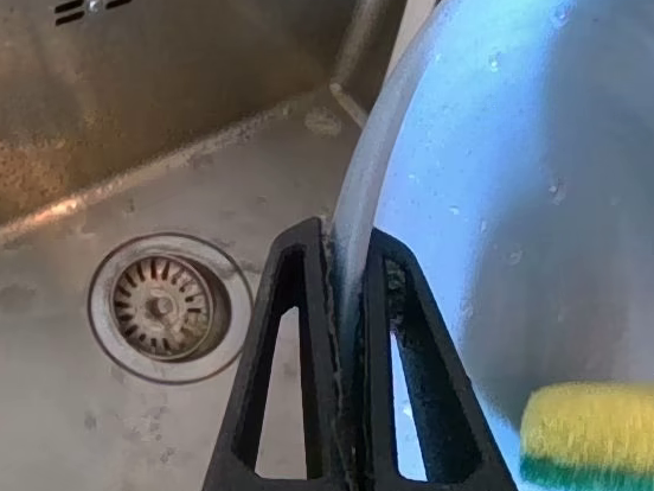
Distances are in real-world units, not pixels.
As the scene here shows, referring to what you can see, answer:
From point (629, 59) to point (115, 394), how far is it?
1.214 ft

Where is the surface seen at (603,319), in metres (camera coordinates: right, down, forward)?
(0.085, 0.023, 0.245)

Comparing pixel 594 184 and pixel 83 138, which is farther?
pixel 83 138

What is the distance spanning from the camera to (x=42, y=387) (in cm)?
47.2

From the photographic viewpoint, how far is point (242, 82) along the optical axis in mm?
544

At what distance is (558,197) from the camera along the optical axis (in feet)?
0.765

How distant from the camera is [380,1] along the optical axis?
0.553 m

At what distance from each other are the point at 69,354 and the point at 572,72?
0.374 metres

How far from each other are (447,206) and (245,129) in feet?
1.362

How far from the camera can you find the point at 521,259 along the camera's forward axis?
22.6cm

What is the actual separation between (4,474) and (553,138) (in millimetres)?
376

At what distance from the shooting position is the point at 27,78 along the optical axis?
1.311 feet

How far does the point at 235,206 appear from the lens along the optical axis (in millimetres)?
571

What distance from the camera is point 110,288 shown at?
51.5 centimetres

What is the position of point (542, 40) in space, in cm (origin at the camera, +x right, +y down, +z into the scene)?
(5.6, -5.3, 21.0)

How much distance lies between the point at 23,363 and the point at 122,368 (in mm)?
63

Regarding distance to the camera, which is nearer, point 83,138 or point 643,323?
point 643,323

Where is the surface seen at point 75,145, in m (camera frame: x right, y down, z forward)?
(-0.160, -0.063, 0.476)

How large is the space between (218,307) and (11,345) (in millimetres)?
141

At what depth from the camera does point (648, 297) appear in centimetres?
25.3
